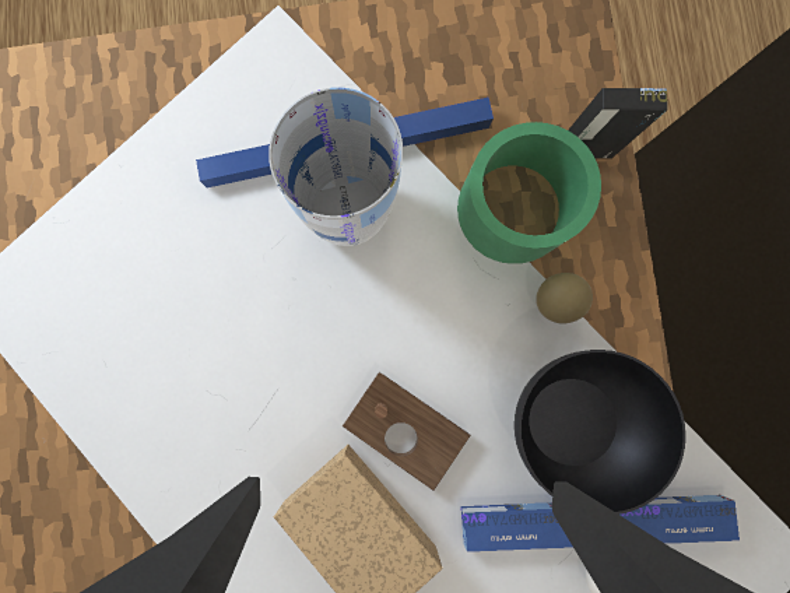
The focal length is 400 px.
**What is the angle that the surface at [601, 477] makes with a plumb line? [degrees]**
40°

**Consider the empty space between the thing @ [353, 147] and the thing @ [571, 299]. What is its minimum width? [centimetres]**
13.1cm

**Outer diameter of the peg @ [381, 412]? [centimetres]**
0.9cm

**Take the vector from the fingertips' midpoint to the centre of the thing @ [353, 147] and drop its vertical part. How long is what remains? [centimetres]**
17.8cm

